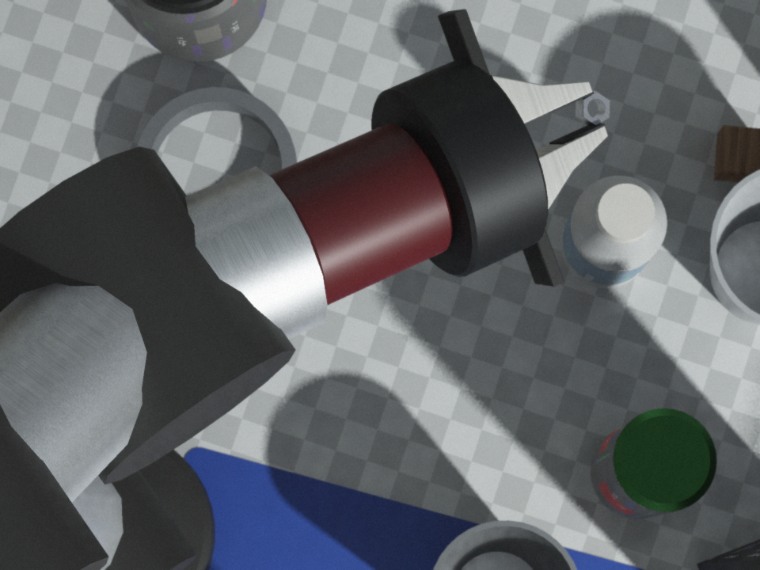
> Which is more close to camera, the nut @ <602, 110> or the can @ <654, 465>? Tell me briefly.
That's the nut.
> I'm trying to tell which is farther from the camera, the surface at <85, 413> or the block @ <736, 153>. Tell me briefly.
My answer is the block @ <736, 153>.
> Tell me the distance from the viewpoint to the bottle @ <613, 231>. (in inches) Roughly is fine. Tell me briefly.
It's 45 inches away.
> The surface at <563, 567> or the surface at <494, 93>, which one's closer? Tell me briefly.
The surface at <494, 93>.
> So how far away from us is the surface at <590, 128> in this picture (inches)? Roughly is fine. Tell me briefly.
I'd estimate 37 inches.
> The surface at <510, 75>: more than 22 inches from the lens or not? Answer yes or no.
Yes.
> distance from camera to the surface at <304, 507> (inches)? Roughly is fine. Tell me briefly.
The surface at <304, 507> sits about 49 inches away.
